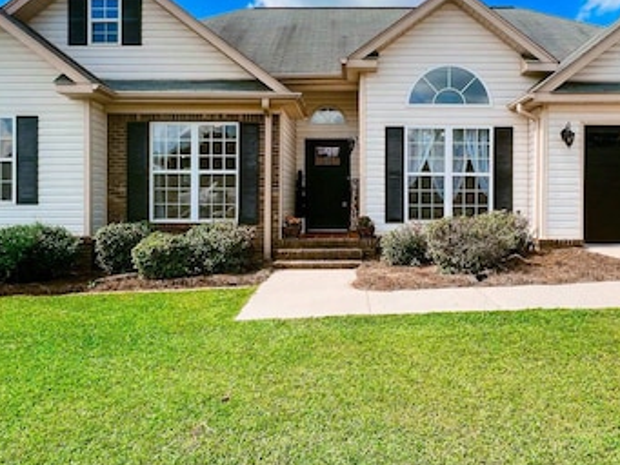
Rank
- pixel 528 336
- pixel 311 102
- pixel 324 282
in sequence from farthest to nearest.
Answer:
pixel 311 102 > pixel 324 282 > pixel 528 336

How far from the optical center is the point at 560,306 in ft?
21.0

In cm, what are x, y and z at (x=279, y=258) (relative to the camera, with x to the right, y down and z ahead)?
(-65, 56, 1104)

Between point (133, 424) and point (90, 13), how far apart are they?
1070cm

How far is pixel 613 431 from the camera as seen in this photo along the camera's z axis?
3.29m

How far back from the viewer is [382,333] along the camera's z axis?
568cm

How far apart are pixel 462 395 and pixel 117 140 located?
992cm

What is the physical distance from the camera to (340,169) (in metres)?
13.3

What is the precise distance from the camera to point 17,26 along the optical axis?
34.4ft

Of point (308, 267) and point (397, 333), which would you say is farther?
point (308, 267)

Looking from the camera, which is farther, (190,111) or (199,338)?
(190,111)

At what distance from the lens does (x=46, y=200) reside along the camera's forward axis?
10860mm

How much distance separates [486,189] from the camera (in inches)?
450

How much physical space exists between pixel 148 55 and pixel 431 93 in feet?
21.7

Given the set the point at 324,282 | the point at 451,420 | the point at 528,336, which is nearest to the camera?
the point at 451,420

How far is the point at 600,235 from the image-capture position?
1114 centimetres

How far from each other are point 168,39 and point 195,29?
2.23 ft

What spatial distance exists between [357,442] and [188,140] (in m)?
9.30

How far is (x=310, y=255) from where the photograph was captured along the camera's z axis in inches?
431

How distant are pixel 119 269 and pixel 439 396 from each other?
26.5 feet

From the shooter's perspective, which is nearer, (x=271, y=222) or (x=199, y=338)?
(x=199, y=338)

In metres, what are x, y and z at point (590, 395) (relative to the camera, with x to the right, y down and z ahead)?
(2.22, 1.28, 3.82)

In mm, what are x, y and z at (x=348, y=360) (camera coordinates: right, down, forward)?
(385, 1236, 4845)
